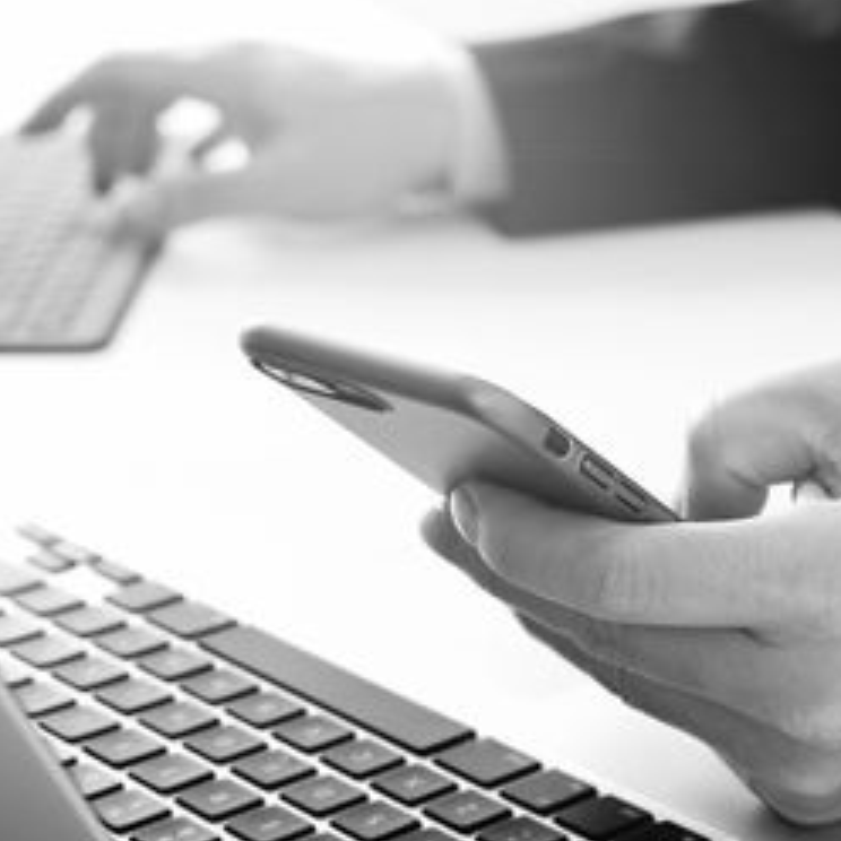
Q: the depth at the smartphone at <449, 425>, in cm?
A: 75.8 cm
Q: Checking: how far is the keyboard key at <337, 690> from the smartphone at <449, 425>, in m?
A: 0.128 m
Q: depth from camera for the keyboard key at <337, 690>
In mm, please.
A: 866 mm
